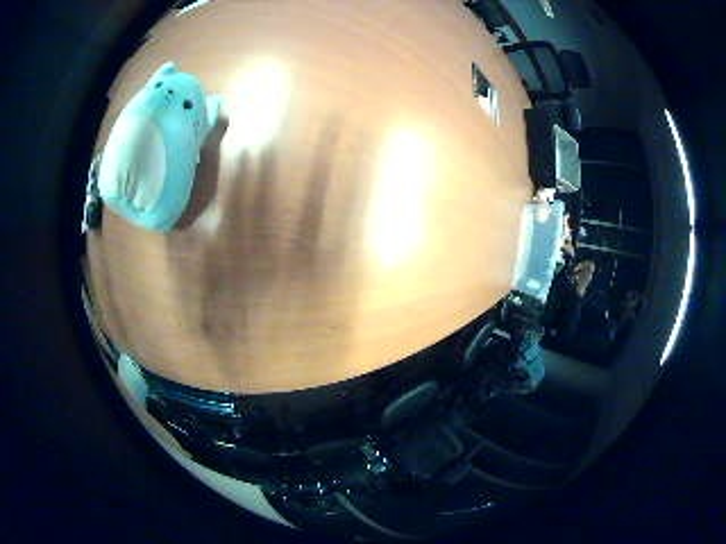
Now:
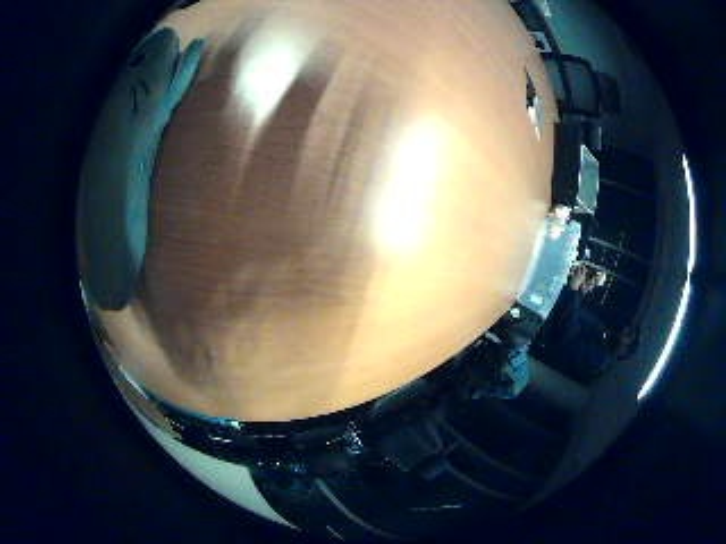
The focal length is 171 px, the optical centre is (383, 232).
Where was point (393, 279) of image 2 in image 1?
[347, 235]
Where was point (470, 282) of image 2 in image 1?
[436, 252]
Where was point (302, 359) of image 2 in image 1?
[278, 303]
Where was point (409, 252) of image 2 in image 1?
[357, 213]
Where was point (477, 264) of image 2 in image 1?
[439, 234]
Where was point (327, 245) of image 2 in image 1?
[292, 203]
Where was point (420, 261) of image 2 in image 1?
[370, 222]
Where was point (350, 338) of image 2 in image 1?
[317, 287]
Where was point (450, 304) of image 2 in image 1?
[417, 272]
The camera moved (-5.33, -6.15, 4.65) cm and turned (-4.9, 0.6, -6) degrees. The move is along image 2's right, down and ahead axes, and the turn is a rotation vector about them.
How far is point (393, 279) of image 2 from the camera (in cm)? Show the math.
Same point in image 1: (347, 235)
Lens distortion: small
Corrected for the turn = (347, 235) rotated by (4.9, -0.6, 6) degrees = (346, 216)
Parallax in y = 216 − 279 = -63 px
Pixels from centre = 216 − 232 = -16 px
Depth = (focal length × move down − pixels from centre × move ahead) ÷ parallax = (171 × (-6.15) − (-16) × 4.65) ÷ (-63) = (-1051.65 − (-74.4)) ÷ (-63) = -977.25 ÷ (-63) = 15.5 cm
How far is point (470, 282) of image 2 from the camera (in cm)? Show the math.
Same point in image 1: (436, 252)
Lens distortion: too large to triangulate
Estimated depth ≈ 25.4 cm
